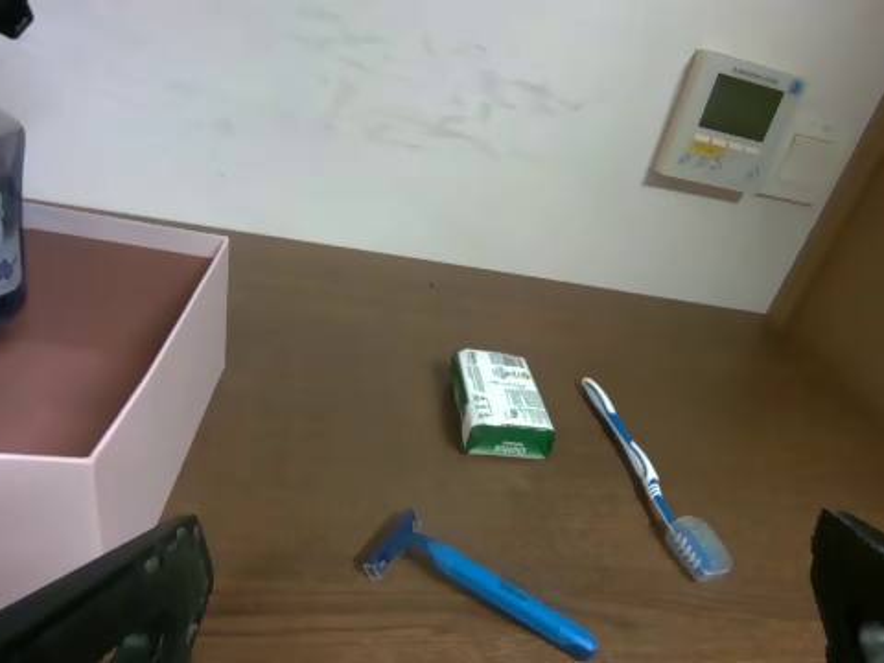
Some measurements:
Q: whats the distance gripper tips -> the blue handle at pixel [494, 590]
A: 209 mm
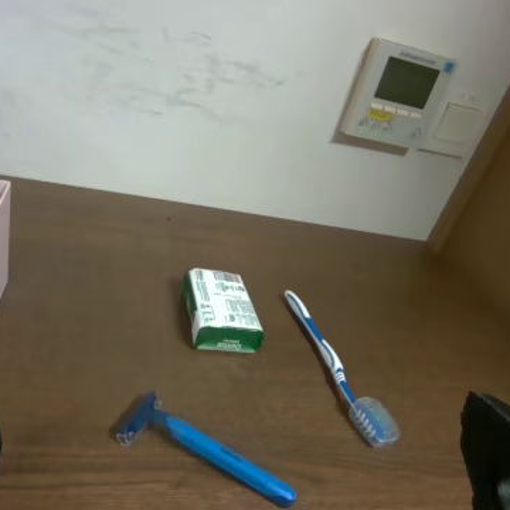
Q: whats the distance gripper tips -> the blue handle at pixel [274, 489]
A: 212 mm
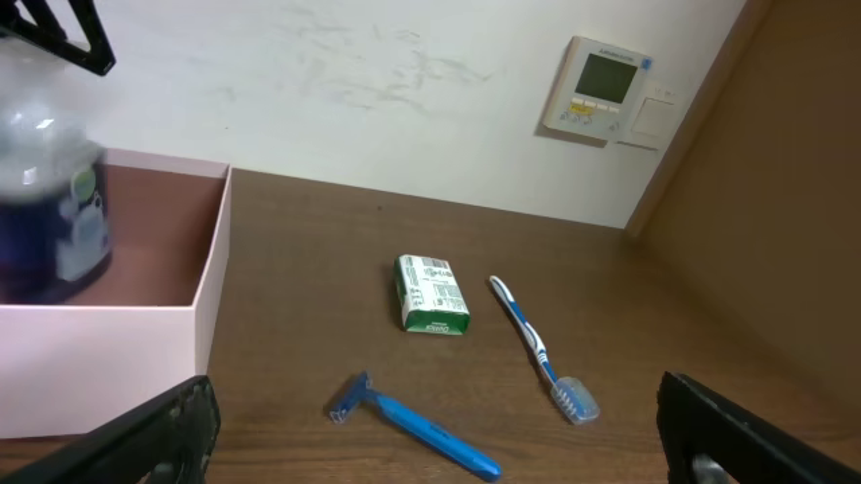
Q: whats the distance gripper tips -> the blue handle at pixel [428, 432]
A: 209 mm
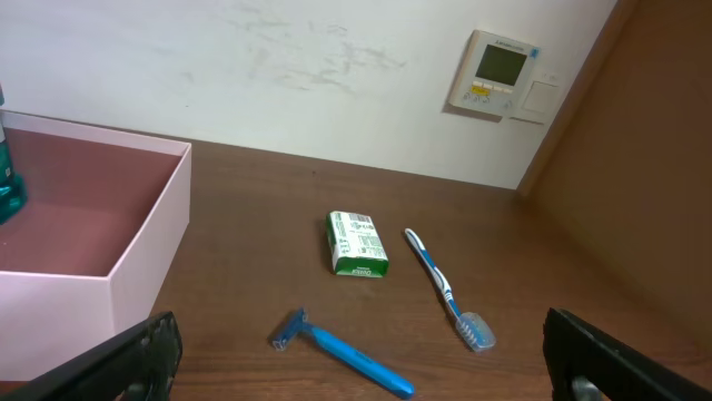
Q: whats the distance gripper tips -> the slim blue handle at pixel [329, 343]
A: 209 mm
